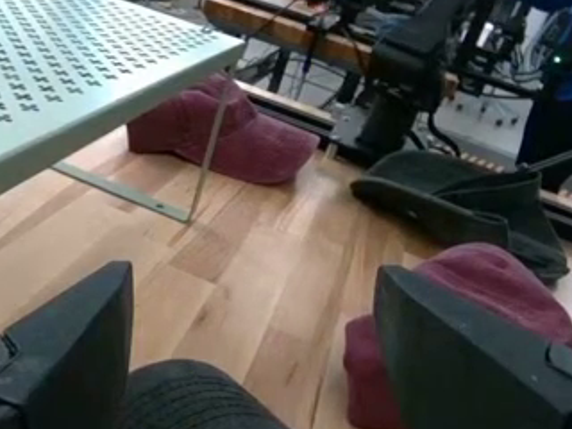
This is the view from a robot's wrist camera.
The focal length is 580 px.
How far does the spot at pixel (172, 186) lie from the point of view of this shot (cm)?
53.8cm
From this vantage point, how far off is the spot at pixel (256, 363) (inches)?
14.4in
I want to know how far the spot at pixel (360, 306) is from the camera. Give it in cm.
46.3cm
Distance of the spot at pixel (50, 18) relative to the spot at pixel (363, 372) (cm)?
27.7cm
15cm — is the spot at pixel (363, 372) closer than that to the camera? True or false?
false
